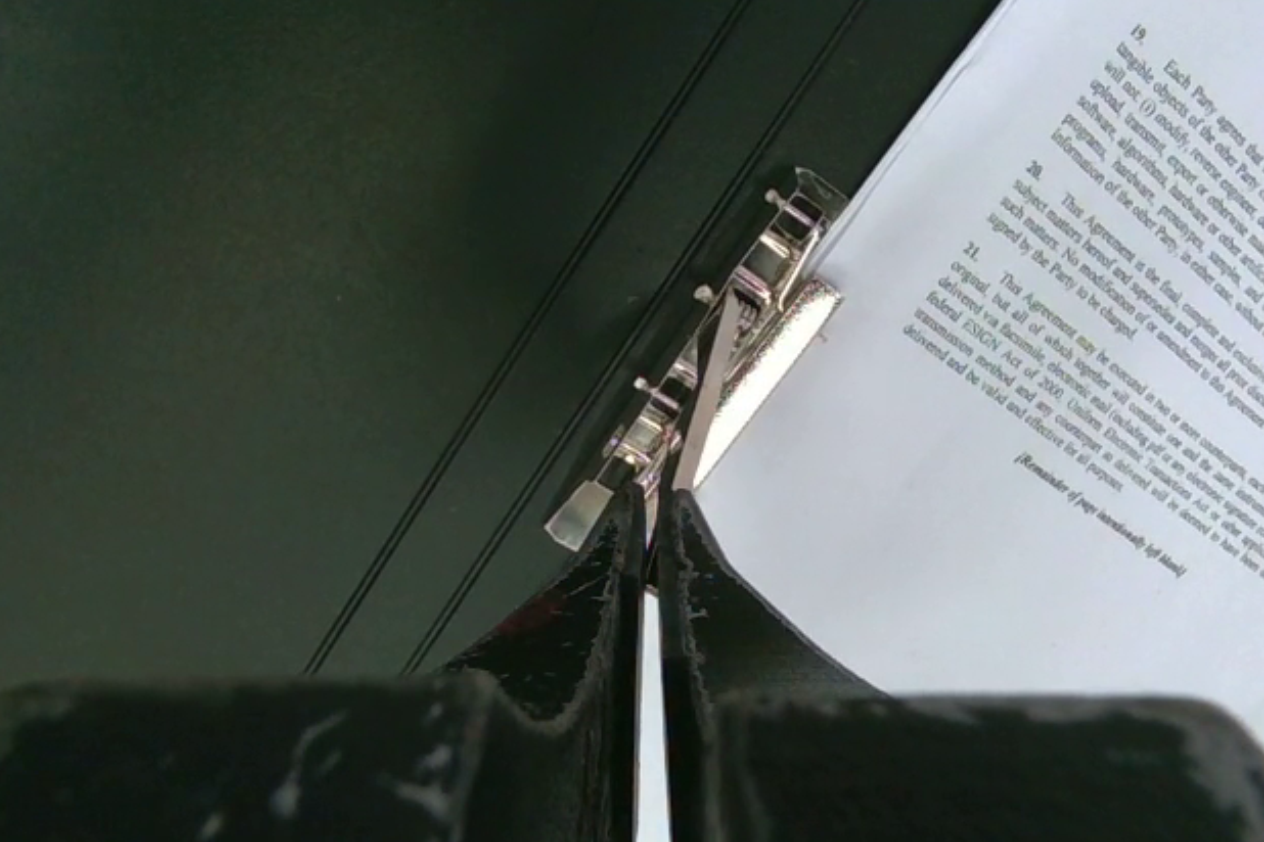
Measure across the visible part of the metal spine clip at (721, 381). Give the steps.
Actual span ≈ 2.3 cm
Edge pixels: (675, 349), (755, 406)
Span in pixels = √((755 − 675)² + (406 − 349)²) = 98 px
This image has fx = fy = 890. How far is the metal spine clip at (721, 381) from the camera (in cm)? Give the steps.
Distance from the camera = focal length × actual span / span in pixels = 890 × 2.3 / 98 = 20.9 cm
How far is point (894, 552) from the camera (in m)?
0.223
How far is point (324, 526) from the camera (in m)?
0.195
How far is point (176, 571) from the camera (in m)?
0.193
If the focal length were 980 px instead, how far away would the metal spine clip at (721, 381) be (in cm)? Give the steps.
Distance from the camera = focal length × actual span / span in pixels = 980 × 2.3 / 98 = 23.0 cm
